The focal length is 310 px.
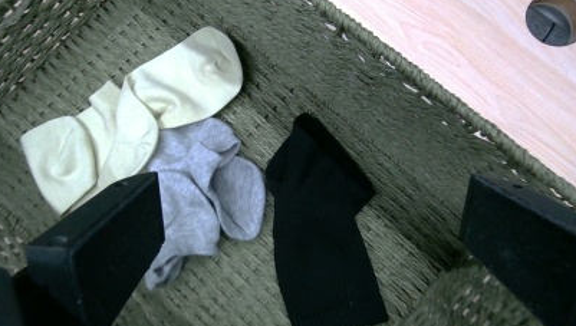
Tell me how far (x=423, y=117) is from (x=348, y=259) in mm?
124

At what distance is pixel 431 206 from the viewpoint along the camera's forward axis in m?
0.248

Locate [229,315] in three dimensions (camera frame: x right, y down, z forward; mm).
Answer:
(-47, 122, 247)

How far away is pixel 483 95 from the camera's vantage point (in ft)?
0.862

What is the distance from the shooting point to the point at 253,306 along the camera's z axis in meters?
0.247

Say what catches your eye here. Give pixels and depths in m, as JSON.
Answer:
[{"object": "black sock", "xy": [321, 234], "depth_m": 0.238}, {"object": "grey sock", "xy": [201, 185], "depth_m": 0.214}, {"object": "cream sock", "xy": [124, 119], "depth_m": 0.253}]

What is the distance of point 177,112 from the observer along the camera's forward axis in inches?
9.94

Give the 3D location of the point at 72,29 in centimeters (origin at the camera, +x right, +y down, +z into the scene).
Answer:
(-19.5, -12.1, 27.7)

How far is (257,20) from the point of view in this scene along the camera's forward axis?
0.732 ft

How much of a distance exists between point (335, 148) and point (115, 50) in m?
0.216

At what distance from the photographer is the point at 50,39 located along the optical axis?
0.879ft

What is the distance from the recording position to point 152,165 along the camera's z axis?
0.787 ft

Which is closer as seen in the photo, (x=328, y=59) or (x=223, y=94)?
(x=328, y=59)

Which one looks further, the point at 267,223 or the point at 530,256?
the point at 267,223

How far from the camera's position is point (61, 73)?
28.0 centimetres

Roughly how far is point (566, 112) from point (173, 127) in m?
0.322

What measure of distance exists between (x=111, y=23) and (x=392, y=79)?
263 mm
